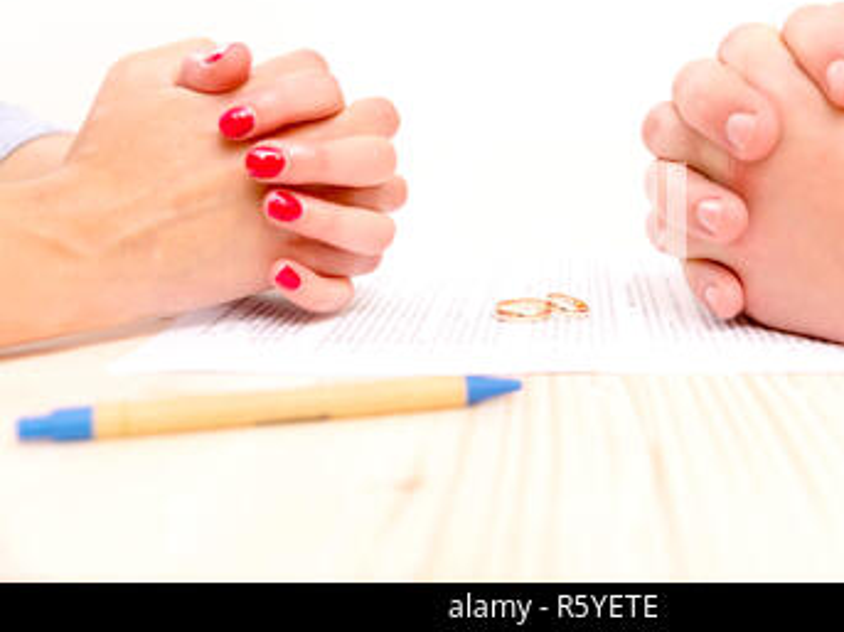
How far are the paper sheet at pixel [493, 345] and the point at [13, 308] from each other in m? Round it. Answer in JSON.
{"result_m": 0.16}

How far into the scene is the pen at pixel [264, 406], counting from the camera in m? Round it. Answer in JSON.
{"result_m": 0.46}

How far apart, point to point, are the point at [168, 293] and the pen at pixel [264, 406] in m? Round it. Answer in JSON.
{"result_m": 0.12}

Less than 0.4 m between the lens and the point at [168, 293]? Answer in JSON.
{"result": false}

